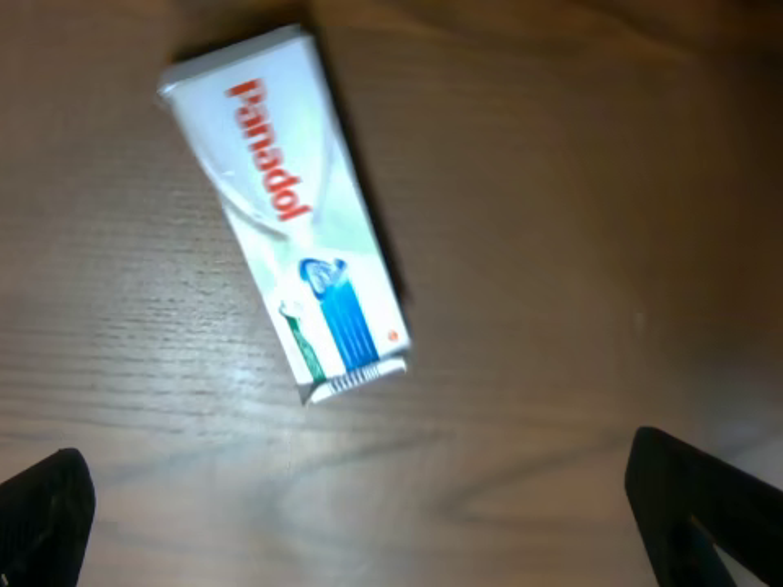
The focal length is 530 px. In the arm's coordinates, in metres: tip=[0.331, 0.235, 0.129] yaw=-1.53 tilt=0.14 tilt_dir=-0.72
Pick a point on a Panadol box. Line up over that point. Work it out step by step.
Panadol box: pixel (287, 220)
Where the gripper would land: (321, 289)
Gap right in the image ≈ -0.012 m
Gap up in the image ≈ 0.027 m
Image right, in the arm's axes = (cos(yaw), sin(yaw)) = (cos(-1.53), sin(-1.53)) = (0.041, -0.999)
Image up, in the arm's axes = (-sin(yaw), cos(yaw)) = (0.999, 0.041)
Move = gap right * image right + gap up * image up = -0.012 * (0.041, -0.999) + 0.027 * (0.999, 0.041) = (0.026, 0.013) m
Goal = tip + move = (0.331, 0.235) + (0.026, 0.013) = (0.357, 0.248) m
Length of the move = sqrt(0.026^2 + 0.013^2) = 0.029 m
Lined up before the move (within 0.02 m)? 0.029 >= 0.02, so no
